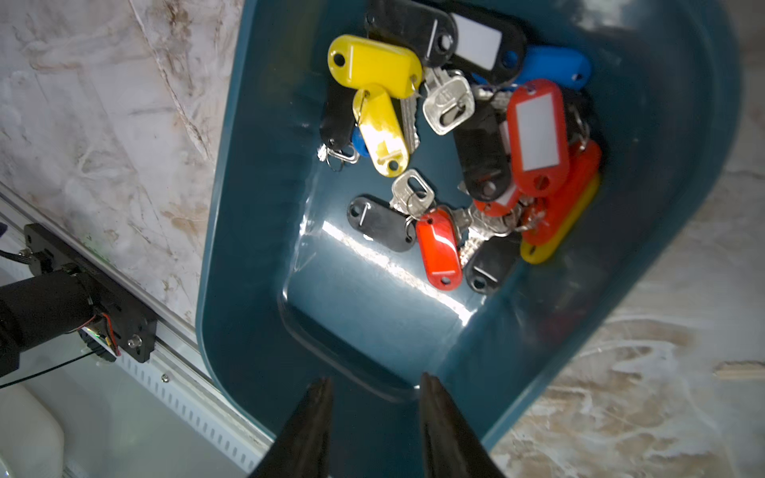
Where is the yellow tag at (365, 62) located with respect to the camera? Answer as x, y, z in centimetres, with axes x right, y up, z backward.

[-0.6, 8.3, -13.6]

